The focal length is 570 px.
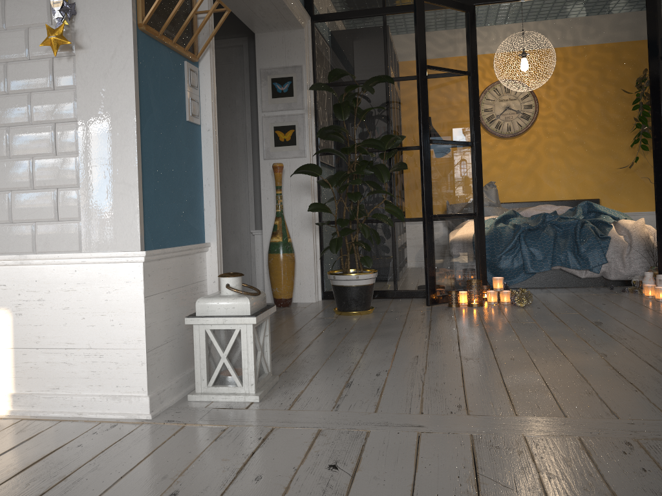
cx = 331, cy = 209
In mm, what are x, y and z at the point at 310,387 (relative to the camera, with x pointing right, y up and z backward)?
(-83, -726, -2329)

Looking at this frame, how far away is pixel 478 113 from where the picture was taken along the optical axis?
4515 millimetres

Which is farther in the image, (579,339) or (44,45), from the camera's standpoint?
(579,339)

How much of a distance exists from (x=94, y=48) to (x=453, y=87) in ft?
9.68

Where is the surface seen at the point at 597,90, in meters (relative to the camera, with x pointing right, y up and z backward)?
(3.19, 1.43, -6.85)

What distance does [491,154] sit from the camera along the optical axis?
7.08 meters

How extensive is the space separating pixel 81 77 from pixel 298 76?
2.72 meters

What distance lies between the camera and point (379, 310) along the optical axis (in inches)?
161

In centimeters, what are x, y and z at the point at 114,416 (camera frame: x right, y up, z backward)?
(-77, -74, -204)

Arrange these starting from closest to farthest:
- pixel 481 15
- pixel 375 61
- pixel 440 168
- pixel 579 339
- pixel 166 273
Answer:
pixel 166 273 → pixel 579 339 → pixel 440 168 → pixel 375 61 → pixel 481 15

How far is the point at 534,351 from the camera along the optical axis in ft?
9.05

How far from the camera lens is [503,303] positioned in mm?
4118

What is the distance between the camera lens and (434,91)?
4.26m

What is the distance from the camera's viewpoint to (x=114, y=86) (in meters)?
2.04

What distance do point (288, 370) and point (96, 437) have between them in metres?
0.93

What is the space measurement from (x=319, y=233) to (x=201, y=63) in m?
2.36

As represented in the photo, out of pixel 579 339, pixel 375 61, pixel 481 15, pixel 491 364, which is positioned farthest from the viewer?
pixel 481 15

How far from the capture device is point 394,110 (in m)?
4.66

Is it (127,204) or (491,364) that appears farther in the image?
(491,364)

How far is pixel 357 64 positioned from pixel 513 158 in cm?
313

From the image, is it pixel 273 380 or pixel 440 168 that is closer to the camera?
pixel 273 380

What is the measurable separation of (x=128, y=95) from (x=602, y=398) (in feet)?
6.59

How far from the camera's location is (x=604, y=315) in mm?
3591
